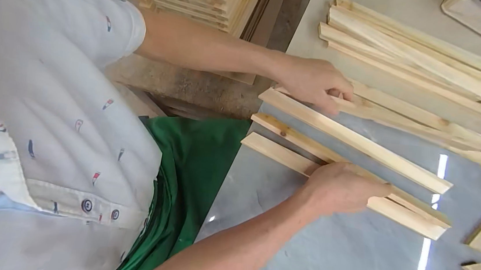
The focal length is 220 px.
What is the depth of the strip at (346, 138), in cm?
37.5
